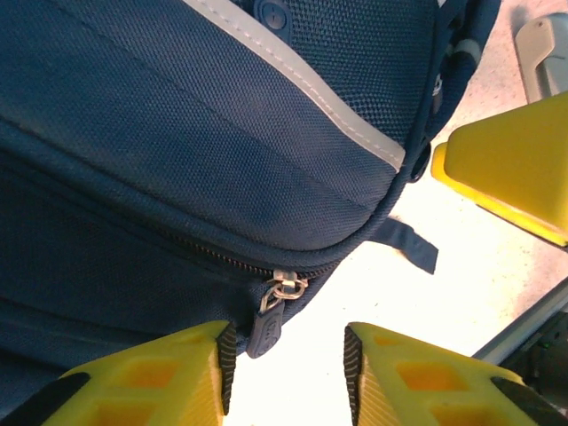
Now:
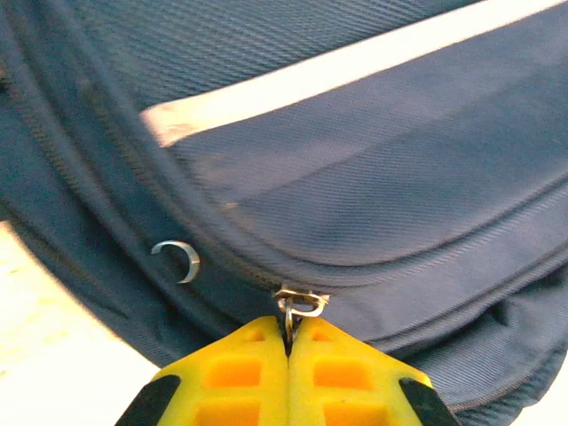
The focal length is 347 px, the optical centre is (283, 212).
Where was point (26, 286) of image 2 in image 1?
out of view
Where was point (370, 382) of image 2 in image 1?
on the gripper
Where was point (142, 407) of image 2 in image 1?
on the gripper
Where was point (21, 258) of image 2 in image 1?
out of view
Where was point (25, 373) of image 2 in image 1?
out of view
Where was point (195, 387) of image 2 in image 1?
on the gripper
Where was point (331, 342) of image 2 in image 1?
on the gripper
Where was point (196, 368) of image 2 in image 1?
on the gripper
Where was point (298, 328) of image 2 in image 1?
on the gripper
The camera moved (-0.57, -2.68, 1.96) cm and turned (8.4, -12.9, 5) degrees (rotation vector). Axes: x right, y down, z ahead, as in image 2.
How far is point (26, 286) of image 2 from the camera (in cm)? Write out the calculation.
Match in image 1: out of view, so can't triangulate
Depth by eye ≈ 14.4 cm
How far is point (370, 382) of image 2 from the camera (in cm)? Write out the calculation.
Match in image 1: it moves with the camera, so can't triangulate
Depth by eye ≈ 6.4 cm
